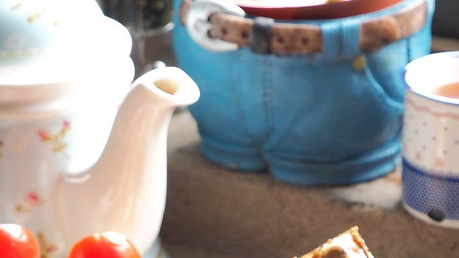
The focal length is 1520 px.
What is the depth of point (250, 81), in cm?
63.8
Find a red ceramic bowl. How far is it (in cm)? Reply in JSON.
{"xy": [329, 9], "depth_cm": 61.9}
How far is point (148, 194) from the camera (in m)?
0.60
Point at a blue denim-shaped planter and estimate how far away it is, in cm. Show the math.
Position in the image: (305, 100)
Endpoints: (190, 110), (402, 96)
Size in the image = sqrt((402 - 190)^2 + (110 - 96)^2) = 212 px
True size ≈ 9.0 cm
Depth = focal length * true size / size in the image = 1520 * 9.0 / 212 = 64.5 cm
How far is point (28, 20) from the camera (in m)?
0.58
